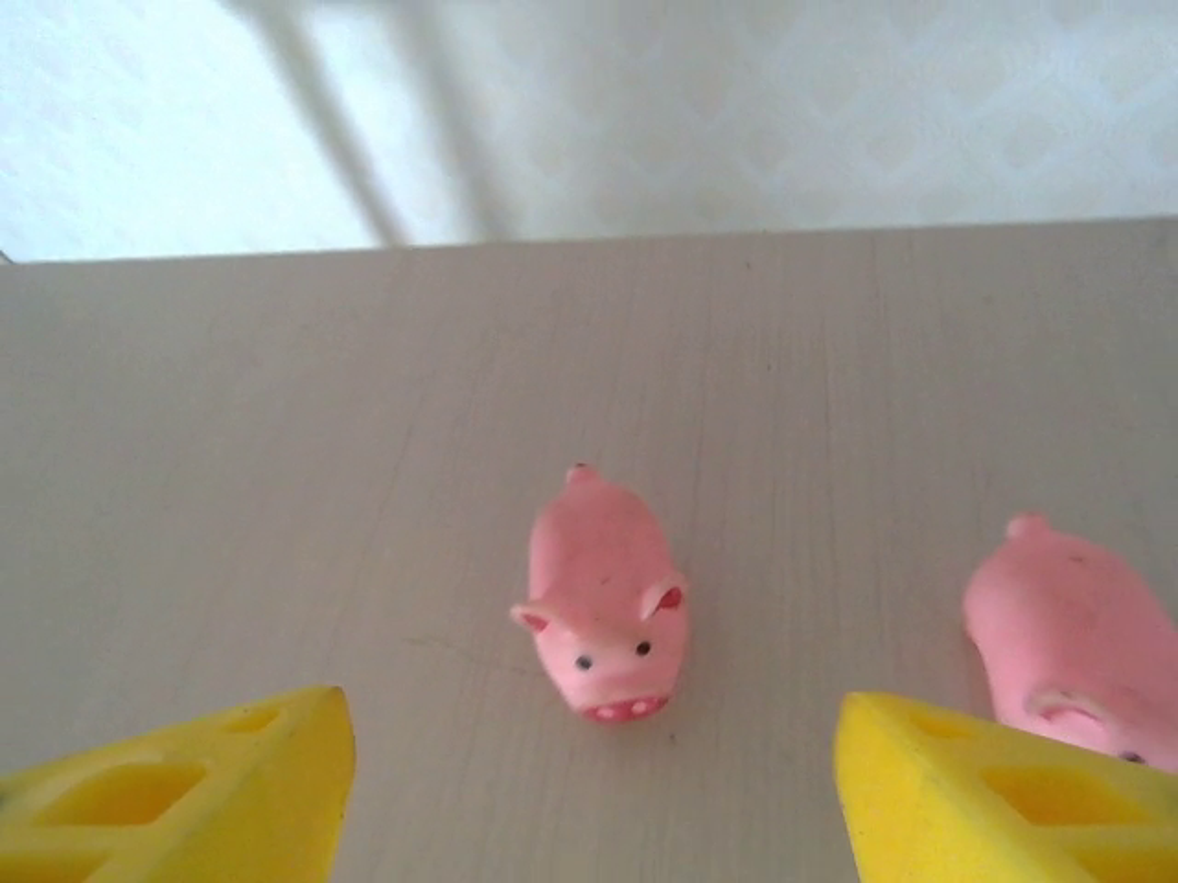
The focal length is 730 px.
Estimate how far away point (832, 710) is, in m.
0.140
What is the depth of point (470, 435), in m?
0.197
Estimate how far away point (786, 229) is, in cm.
43.3
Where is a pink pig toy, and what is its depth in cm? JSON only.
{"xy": [602, 611], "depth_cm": 13.3}
